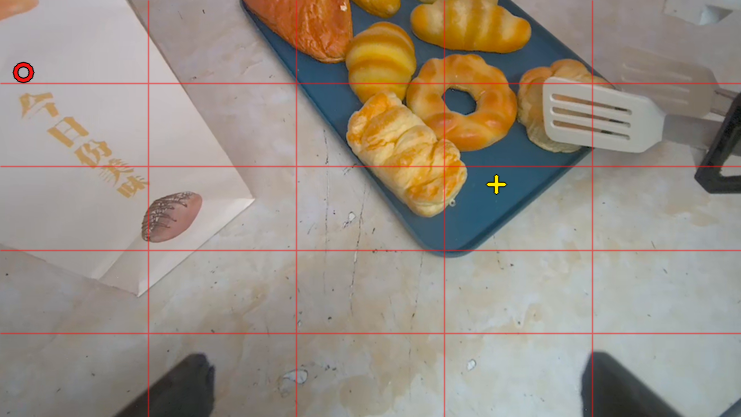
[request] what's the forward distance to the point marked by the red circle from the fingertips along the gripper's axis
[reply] approximately 9.6 cm
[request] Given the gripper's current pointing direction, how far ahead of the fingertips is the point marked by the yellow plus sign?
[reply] approximately 24.0 cm
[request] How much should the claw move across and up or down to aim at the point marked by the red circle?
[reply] 15.3 cm to the left / 4.8 cm up
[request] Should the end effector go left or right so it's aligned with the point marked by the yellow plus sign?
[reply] right
